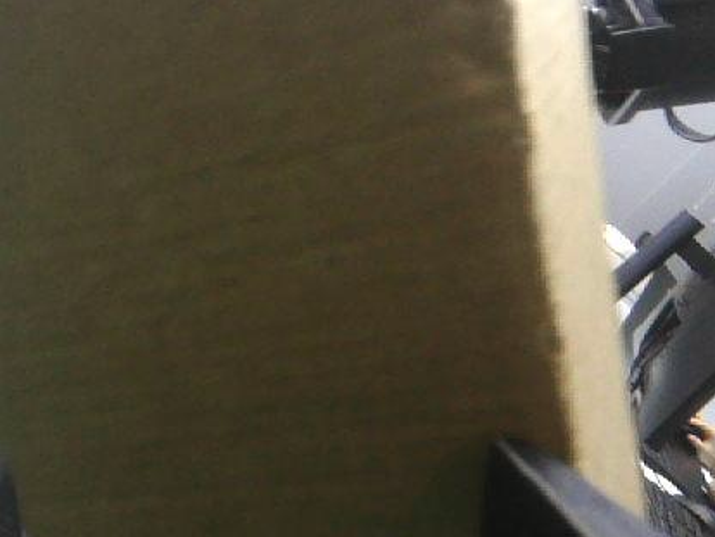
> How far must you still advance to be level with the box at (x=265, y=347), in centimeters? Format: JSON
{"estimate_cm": 0.9}
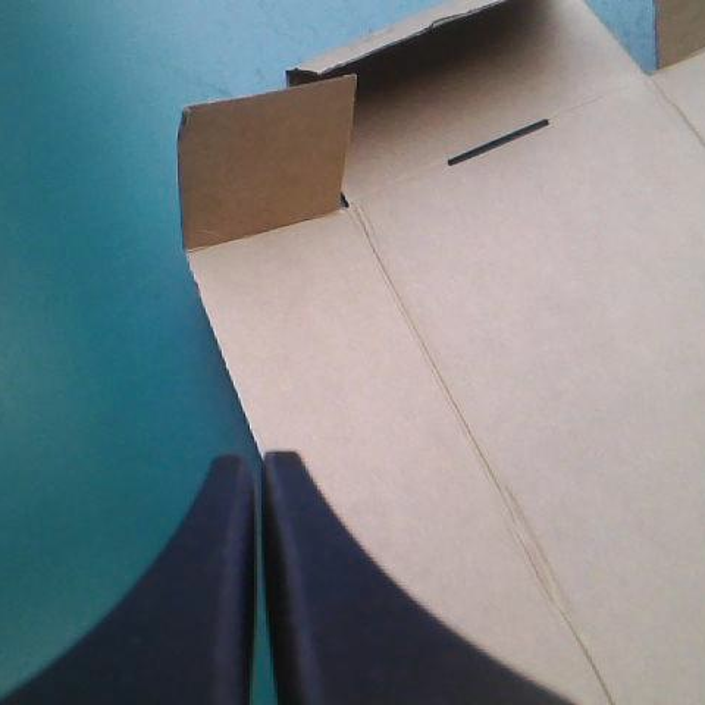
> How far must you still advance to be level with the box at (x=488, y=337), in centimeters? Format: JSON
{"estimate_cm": 23.8}
